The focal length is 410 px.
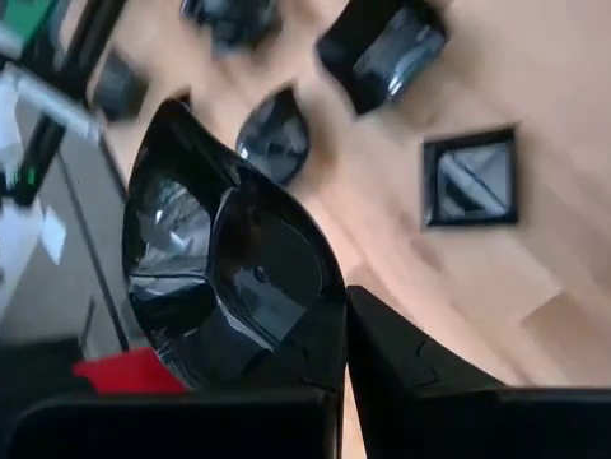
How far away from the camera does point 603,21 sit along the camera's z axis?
232 millimetres

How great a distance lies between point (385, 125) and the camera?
31.7 centimetres

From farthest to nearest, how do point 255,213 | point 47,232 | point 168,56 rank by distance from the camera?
1. point 47,232
2. point 168,56
3. point 255,213

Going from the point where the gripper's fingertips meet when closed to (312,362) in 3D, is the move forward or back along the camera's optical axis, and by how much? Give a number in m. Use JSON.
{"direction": "back", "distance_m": 0.044}

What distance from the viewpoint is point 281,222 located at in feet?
0.38

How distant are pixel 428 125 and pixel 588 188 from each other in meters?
0.11

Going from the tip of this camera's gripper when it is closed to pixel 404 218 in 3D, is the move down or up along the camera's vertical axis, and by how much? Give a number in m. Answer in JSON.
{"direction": "up", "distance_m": 0.027}

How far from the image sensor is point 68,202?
2.65m

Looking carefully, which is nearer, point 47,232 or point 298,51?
point 298,51

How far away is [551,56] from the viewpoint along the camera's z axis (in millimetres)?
247

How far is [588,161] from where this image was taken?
0.23m

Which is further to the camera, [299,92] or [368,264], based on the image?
[299,92]

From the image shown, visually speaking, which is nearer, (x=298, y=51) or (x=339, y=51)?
(x=339, y=51)

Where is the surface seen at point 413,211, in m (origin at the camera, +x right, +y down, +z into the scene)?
(0.078, -0.013, 0.298)

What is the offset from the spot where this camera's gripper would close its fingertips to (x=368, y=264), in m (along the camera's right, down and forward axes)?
(0.036, 0.008, 0.208)

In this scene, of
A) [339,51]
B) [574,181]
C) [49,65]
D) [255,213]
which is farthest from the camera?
[49,65]

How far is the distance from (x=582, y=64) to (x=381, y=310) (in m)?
0.24

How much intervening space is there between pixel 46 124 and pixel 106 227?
1.76 meters

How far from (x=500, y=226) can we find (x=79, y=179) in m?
2.77

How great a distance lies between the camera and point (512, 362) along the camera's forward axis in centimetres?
25.0

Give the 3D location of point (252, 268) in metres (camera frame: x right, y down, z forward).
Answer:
(-0.015, 0.011, 0.117)

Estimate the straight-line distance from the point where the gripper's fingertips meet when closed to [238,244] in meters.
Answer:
0.04

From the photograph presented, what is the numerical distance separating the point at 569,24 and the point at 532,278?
153 mm

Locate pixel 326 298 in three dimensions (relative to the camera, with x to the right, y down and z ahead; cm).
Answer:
(0.5, 1.6, 9.5)

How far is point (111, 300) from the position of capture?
222.8 cm

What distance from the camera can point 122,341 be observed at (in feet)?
6.96

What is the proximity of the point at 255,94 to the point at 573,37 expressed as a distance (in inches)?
10.62
